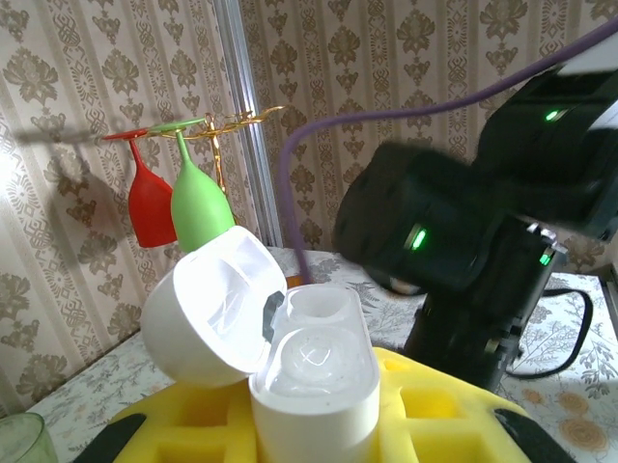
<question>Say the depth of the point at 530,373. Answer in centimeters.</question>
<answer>Approximately 45.4 cm.</answer>
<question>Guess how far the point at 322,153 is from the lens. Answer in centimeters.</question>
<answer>Its depth is about 85.4 cm.</answer>
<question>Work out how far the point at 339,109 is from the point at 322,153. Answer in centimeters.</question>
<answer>Estimated: 10.8 cm.</answer>
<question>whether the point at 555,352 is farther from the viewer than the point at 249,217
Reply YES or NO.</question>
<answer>NO.</answer>
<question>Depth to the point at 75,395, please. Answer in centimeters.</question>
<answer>About 53.2 cm from the camera.</answer>
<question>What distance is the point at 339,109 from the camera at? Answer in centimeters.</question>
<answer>It's about 79.3 cm away.</answer>
